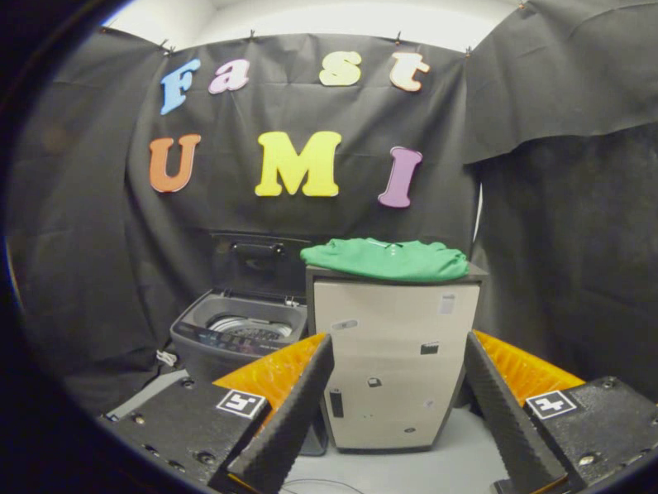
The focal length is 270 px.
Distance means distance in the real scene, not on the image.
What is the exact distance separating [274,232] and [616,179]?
122.2 centimetres

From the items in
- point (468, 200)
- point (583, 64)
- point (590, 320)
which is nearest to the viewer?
point (583, 64)

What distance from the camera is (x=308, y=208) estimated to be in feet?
3.743

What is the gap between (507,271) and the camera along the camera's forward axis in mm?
805

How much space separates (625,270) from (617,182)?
235 millimetres

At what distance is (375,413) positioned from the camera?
59.3 centimetres

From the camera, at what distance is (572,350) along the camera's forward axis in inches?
17.53

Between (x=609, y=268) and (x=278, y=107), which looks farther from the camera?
(x=278, y=107)

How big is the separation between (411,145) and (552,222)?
0.722m

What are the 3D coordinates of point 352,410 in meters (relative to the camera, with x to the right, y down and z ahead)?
(0.023, 0.514, 0.598)

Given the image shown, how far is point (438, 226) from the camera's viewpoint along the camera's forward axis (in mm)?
1078

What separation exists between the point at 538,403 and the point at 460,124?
125.3 centimetres

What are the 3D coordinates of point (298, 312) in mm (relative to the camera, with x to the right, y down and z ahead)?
(-104, 233, 818)

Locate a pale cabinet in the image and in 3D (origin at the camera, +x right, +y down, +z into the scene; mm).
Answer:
(397, 362), at (137, 304, 544)

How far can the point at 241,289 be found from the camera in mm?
973

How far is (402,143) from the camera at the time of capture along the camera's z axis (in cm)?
105.6

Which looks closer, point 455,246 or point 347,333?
point 347,333

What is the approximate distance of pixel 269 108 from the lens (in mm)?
1047
